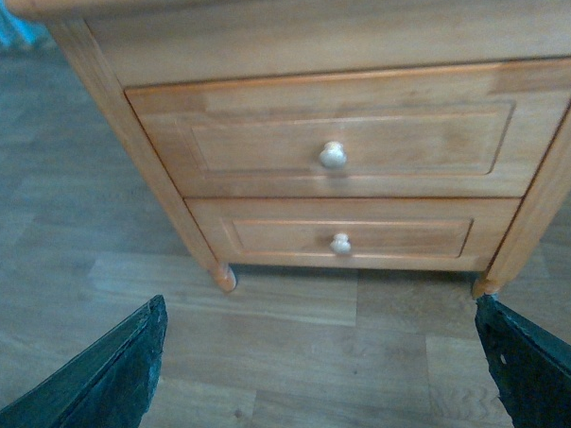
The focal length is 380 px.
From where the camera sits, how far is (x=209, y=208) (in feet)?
1.51

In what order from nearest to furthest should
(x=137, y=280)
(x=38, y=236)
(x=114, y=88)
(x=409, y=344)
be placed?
1. (x=114, y=88)
2. (x=409, y=344)
3. (x=137, y=280)
4. (x=38, y=236)

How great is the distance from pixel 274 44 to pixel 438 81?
5.06 inches

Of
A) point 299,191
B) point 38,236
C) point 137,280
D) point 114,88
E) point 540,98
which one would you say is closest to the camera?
point 540,98

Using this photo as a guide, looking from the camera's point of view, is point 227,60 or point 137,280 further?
point 137,280

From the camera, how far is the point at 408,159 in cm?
35.4

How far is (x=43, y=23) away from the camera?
0.29 metres

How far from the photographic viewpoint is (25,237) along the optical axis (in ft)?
2.70

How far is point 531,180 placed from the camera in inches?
14.17

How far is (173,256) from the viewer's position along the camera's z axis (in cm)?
72.1

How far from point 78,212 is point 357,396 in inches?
27.85

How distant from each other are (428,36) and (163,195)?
0.32m

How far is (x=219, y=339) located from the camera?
1.979ft

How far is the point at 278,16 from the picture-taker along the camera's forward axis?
0.27m

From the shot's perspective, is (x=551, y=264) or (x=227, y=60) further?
(x=551, y=264)

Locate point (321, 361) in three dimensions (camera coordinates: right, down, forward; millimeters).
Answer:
(54, 221, 557)

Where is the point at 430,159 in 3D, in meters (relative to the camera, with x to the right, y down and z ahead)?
(0.135, -0.051, 0.350)

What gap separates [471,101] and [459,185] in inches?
3.88

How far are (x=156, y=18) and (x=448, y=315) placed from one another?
0.54 meters

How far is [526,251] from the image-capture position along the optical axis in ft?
1.47

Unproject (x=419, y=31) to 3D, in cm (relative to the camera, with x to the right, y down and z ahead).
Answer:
(9.4, -12.8, 26.5)

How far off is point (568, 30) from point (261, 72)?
0.21 meters
